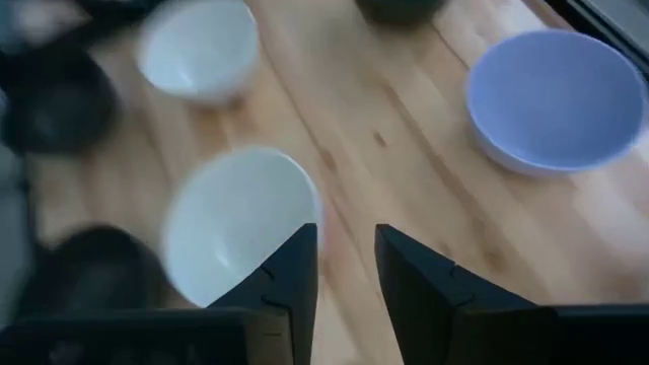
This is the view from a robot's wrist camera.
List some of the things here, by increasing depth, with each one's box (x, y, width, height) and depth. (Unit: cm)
1. blue bowl: [466, 30, 181, 145]; 35.7 cm
2. white bowl: [162, 147, 161, 160]; 36.0 cm
3. black bowl: [14, 226, 149, 93]; 36.6 cm
4. white bowl: [138, 0, 121, 104]; 45.6 cm
5. black bowl: [2, 53, 115, 100]; 46.3 cm

